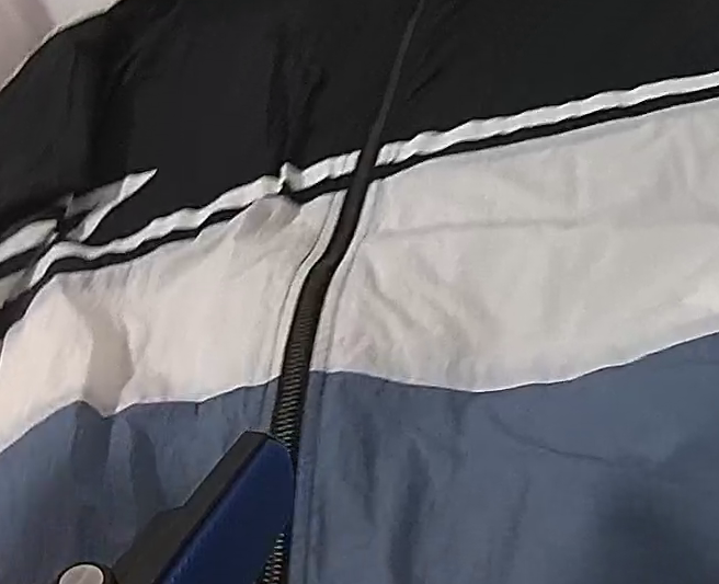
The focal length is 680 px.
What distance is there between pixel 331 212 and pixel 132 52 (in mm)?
293

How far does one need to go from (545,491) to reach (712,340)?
0.09 metres

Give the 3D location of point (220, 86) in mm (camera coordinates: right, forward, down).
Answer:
(-105, 466, -141)

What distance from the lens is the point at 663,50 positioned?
1.338 feet

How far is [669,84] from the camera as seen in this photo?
1.257 ft

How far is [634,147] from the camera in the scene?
34.7 centimetres

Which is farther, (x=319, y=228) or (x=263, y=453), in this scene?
(x=319, y=228)

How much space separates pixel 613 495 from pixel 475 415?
0.200 feet

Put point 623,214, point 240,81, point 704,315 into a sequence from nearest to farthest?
1. point 704,315
2. point 623,214
3. point 240,81

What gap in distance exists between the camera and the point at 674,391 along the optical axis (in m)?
0.23

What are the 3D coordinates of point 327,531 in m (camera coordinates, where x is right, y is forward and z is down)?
(-0.015, 0.225, 0.081)

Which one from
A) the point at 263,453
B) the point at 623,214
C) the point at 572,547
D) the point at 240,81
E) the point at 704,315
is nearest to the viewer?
the point at 263,453

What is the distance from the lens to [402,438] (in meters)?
0.25

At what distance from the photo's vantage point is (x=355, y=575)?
0.21 metres

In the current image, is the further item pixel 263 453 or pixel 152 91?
pixel 152 91

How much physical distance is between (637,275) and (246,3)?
0.42 m

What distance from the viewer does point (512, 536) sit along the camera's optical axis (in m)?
0.21

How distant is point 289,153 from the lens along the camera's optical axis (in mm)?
399

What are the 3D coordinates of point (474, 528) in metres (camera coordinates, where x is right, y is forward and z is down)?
(0.034, 0.215, 0.079)

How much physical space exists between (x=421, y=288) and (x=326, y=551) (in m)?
0.13

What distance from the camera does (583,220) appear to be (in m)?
0.31

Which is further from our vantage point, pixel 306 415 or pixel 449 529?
pixel 306 415

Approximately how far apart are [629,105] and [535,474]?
0.833 ft
